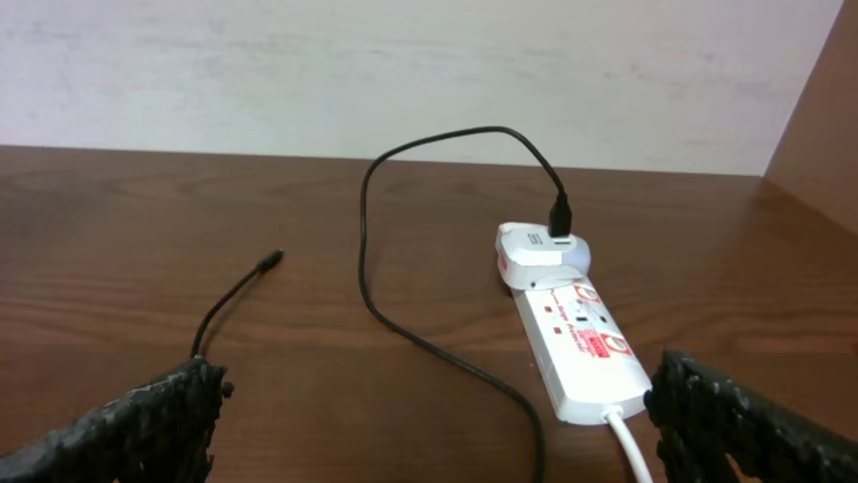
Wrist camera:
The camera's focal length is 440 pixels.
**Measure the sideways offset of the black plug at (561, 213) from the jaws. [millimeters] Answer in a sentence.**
Measured left/right from the fingertips, the black plug at (561, 213) sits 105 millimeters to the right.

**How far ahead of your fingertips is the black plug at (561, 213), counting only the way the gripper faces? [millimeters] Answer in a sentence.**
Moving straight along its axis, the tool tip reaches the level of the black plug at (561, 213) after 247 millimeters.

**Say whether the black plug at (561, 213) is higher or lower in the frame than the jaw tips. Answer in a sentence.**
The black plug at (561, 213) is higher in the frame.

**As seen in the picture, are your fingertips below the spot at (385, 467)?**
No.

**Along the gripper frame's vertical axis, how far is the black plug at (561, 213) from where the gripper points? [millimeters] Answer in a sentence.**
The TCP, moving up or down in gripper coordinates to center on the black plug at (561, 213), needs to go 52 millimeters down.

